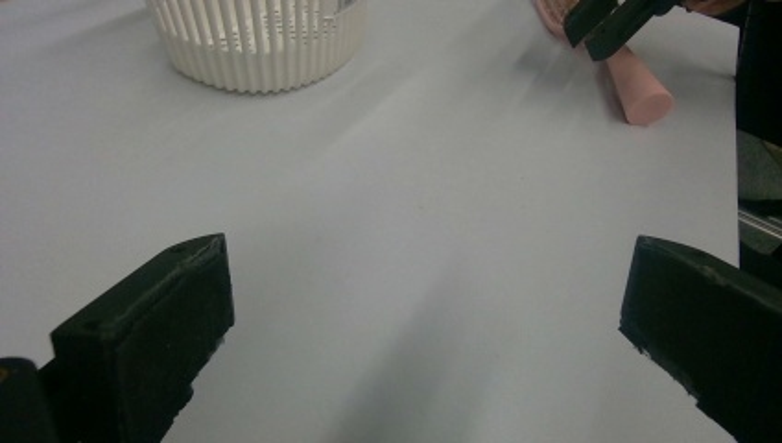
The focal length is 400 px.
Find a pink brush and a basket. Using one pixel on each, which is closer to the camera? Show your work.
Pink brush: pixel (644, 96), depth ≈ 28.5 cm
Basket: pixel (297, 37), depth ≈ 23.7 cm
Comparison: 23.7 < 28.5
Closer: basket
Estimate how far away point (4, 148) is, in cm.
21.0
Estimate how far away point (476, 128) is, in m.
0.274
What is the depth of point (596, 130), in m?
0.292
